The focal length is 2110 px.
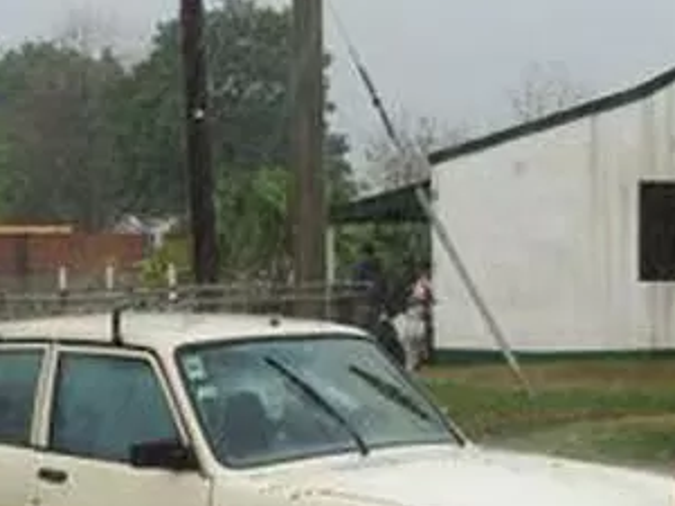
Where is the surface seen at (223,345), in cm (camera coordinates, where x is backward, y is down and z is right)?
(-839, 37, -45)

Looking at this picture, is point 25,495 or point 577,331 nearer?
point 25,495

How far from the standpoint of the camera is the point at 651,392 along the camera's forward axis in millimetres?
20084

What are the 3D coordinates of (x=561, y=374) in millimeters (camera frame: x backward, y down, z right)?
(-23603, 1338, 2449)

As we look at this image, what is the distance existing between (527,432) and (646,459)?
5.57ft

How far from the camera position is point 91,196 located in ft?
232

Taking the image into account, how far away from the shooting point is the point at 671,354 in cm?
2569

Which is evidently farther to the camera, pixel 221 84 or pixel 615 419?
pixel 221 84

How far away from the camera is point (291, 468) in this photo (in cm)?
772

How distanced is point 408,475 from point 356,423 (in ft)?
2.23

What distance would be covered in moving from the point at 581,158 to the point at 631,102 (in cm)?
104

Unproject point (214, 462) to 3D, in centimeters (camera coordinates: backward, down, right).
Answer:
(-776, 77, -45)

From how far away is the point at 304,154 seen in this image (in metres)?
15.8

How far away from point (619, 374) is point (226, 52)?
36973mm

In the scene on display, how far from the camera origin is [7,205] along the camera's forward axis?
68.1m

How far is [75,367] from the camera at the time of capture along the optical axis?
8.58 m

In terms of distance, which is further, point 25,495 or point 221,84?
point 221,84

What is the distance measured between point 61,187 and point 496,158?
44.6 m

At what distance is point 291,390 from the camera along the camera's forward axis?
8.28 m

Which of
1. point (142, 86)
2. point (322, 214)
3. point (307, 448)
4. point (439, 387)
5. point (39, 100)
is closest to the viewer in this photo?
point (307, 448)

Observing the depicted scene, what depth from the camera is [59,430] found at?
27.8 ft

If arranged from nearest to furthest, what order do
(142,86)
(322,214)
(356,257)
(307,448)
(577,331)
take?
(307,448), (322,214), (577,331), (356,257), (142,86)

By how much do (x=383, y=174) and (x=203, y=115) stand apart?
35.3 m
